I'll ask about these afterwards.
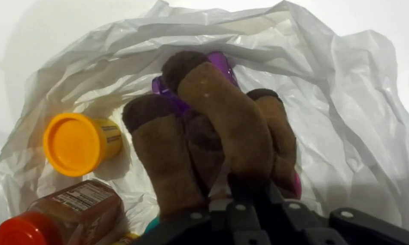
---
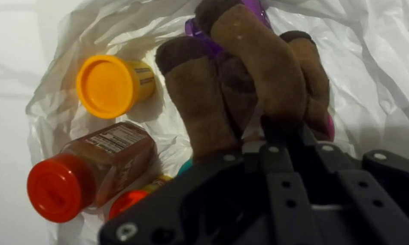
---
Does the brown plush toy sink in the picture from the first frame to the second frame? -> no
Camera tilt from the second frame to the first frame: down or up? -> up
